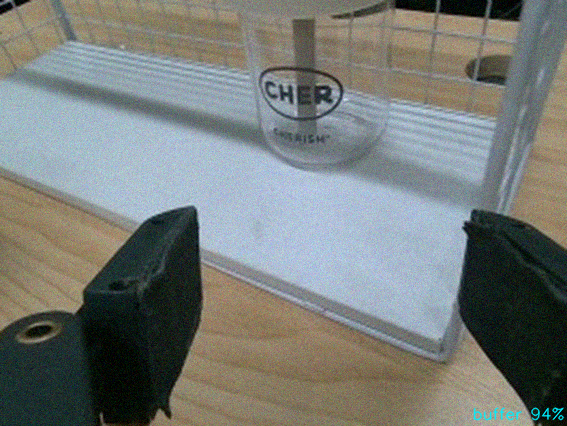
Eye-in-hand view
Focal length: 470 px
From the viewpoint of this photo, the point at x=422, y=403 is 0.17 metres away.
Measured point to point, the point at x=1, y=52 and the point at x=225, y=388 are 0.44 metres apart.
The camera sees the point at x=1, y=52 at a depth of 0.47 metres.
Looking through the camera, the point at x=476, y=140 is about 0.25 metres away.
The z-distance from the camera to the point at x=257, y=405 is 0.18 metres.
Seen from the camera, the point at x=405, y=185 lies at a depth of 0.23 metres.
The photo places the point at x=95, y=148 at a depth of 0.29 metres.
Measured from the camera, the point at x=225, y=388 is 0.19 metres away.
